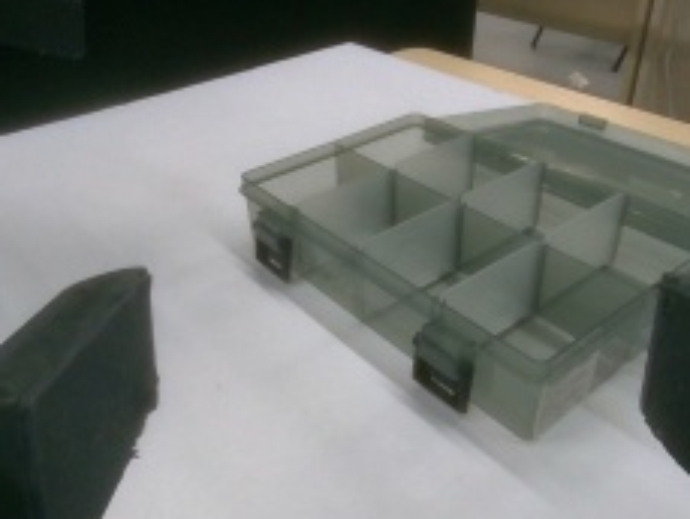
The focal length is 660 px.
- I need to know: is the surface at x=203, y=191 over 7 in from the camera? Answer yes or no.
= Yes
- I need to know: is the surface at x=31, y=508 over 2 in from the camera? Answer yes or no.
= Yes
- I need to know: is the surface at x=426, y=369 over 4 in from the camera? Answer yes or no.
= Yes
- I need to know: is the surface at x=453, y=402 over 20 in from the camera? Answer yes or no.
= No
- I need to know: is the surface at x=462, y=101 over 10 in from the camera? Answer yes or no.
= Yes
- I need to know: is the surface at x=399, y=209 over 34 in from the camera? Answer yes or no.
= No
